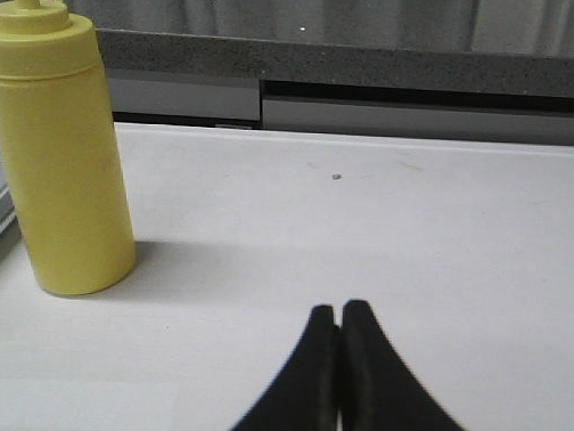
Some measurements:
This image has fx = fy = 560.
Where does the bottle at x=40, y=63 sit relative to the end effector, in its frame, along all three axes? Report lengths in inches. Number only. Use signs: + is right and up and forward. -6.1, 1.3, 7.5
